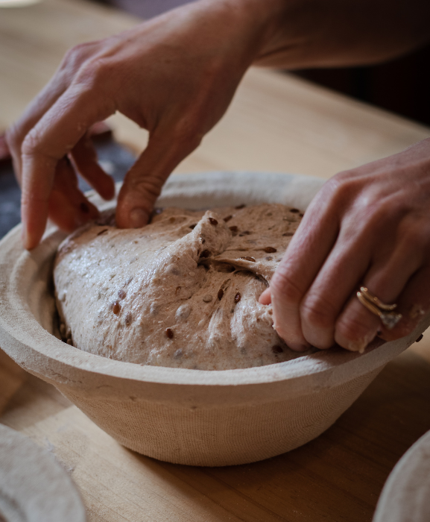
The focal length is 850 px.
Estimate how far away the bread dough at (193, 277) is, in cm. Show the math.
Opposite edges: (53, 272), (274, 272)
Actual size ≈ 10.7 cm
Size in pixels = 274 − 53 = 221 px
Distance from the camera = focal length × actual size ÷ size in pixels = 850 × 10.7 ÷ 221 = 41.2 cm
